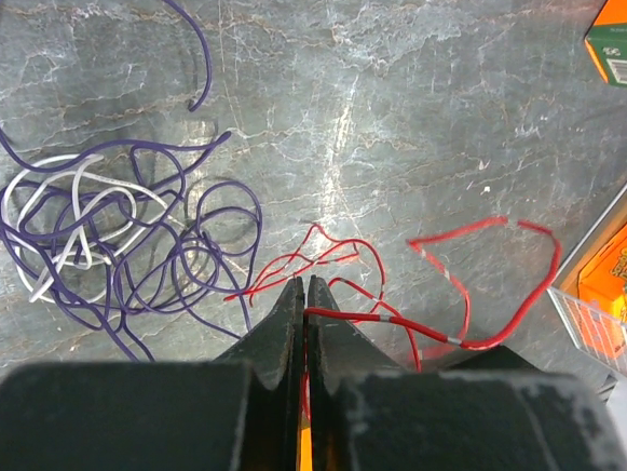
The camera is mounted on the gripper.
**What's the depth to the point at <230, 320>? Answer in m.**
0.268 m.

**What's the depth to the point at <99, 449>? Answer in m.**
0.030 m.

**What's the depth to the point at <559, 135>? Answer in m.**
0.369 m.

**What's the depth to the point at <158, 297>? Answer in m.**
0.236 m.

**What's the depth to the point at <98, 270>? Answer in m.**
0.213 m.

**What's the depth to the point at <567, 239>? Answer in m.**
0.452 m.

